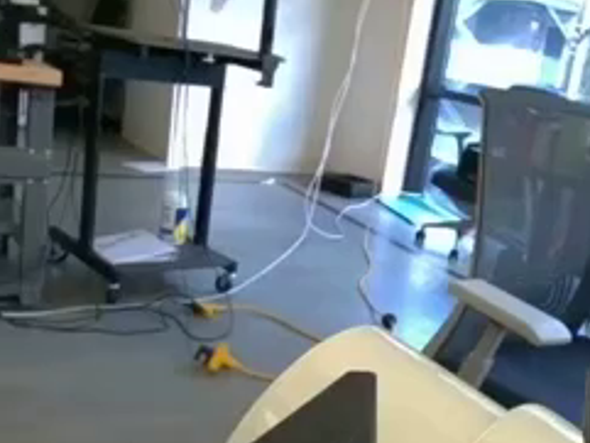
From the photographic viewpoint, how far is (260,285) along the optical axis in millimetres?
3189

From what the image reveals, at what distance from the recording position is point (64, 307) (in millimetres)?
2779

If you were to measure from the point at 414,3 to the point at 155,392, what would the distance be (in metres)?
3.313

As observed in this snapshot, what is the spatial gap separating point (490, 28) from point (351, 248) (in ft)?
5.518

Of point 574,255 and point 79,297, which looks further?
point 79,297

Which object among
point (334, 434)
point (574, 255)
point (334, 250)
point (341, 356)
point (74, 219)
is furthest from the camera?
point (334, 250)

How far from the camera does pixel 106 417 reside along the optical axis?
2.118 m

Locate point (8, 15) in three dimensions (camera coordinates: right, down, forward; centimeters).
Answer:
(-89.9, -65.1, 269.0)

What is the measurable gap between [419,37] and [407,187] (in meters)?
0.924

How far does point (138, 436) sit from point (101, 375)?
13.72 inches

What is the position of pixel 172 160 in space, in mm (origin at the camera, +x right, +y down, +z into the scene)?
(-629, -318, 4328)

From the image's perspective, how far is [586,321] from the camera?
1802 mm

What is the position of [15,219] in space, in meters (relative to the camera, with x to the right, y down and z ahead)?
(-0.928, -0.004, 2.816)

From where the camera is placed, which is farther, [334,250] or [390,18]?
[390,18]

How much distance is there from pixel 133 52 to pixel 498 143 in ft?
4.822

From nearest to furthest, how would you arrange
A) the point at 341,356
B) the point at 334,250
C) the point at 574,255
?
the point at 341,356 → the point at 574,255 → the point at 334,250

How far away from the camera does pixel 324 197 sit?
4810mm

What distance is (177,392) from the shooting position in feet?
7.542

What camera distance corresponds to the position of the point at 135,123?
4.619 metres

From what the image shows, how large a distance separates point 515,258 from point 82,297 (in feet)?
5.690

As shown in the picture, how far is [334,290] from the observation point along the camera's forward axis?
3.242m

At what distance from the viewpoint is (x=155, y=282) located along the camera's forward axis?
2.968 meters

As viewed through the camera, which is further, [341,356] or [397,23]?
[397,23]
